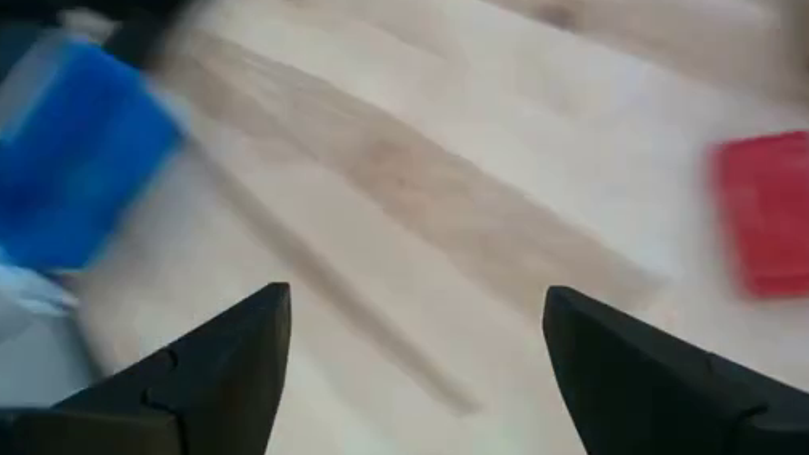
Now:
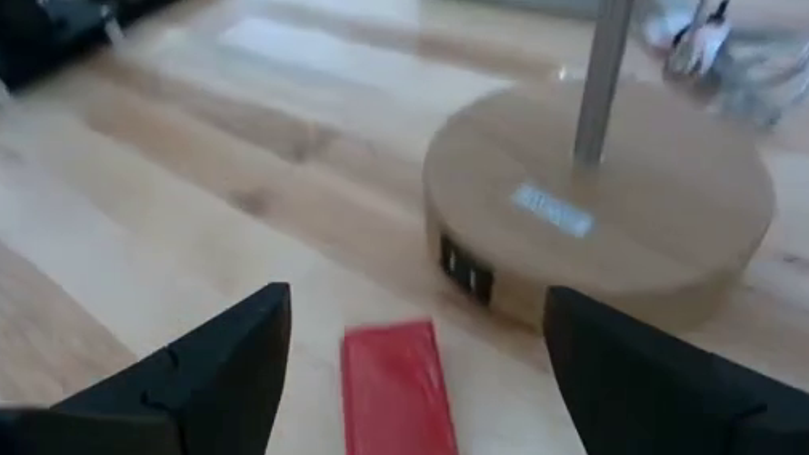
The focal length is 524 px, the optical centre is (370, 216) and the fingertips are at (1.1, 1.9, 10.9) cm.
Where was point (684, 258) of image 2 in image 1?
out of view
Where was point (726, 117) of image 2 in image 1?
out of view
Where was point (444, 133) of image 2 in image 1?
out of view
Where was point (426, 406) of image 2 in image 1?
out of view
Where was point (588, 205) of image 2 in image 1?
out of view
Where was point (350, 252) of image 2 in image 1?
[689, 60]
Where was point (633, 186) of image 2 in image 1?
out of view
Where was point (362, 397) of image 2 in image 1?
[747, 208]
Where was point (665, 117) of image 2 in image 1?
out of view
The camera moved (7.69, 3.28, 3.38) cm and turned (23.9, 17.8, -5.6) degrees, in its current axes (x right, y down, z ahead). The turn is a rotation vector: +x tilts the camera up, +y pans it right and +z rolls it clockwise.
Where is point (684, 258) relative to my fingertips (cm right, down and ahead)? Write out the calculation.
Same point in image 1: out of view, so can't triangulate
Depth: about 18.0 cm
Right of the camera = (x - centre x) * depth / focal length = (684 - 370) * 18.0 / 524 = 10.8 cm
Down from the camera = (y - centre y) * depth / focal length = (258 - 216) * 18.0 / 524 = 1.4 cm
Offset = (right, down, depth) - fingertips = (10.8, 1.4, 18.0) - (1.1, 1.9, 10.9) = (9.7, -0.5, 7.1) cm
If I closed now, would that point be between the fingertips? no
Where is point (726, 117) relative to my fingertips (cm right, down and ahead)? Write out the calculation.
Same point in image 1: out of view, so can't triangulate
Depth: about 28.0 cm
Right of the camera: about 19.3 cm
Down from the camera: about -5.3 cm
Offset = (right, down, depth) - fingertips = (19.3, -5.3, 28.0) - (1.1, 1.9, 10.9) = (18.2, -7.2, 17.1) cm
If I closed now, would that point be between the fingertips? no
